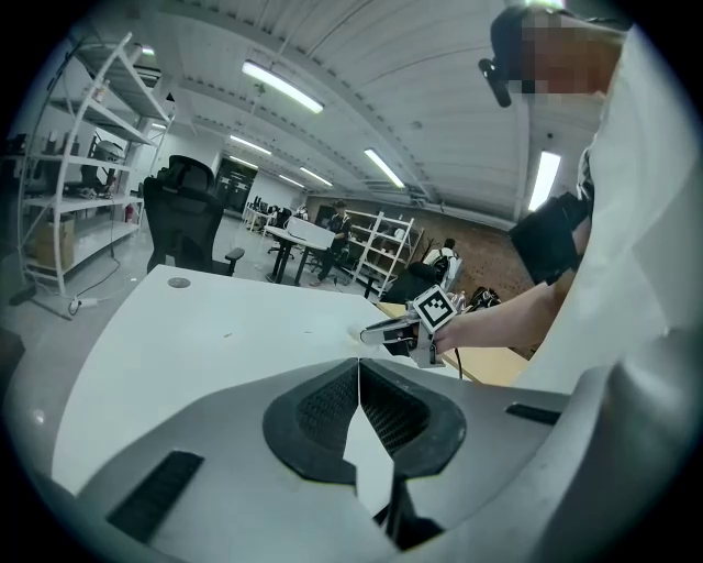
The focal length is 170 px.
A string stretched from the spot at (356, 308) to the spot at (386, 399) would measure 0.57 metres.
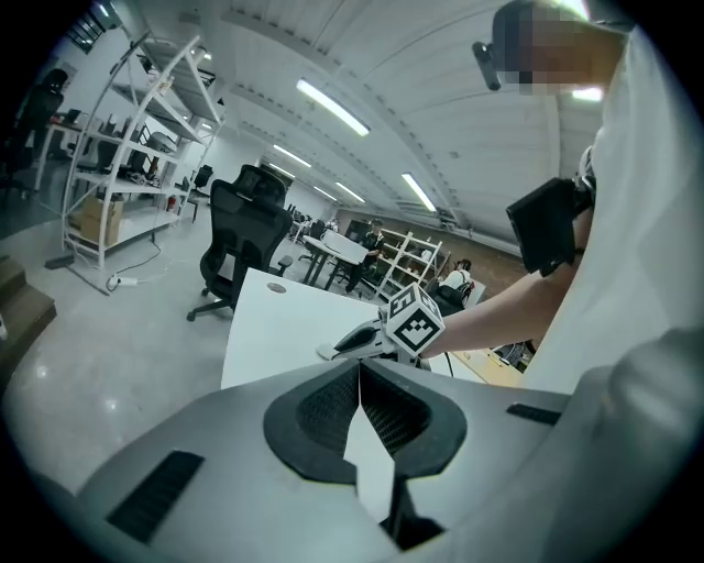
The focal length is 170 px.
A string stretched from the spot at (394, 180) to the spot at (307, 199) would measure 3.15 metres.
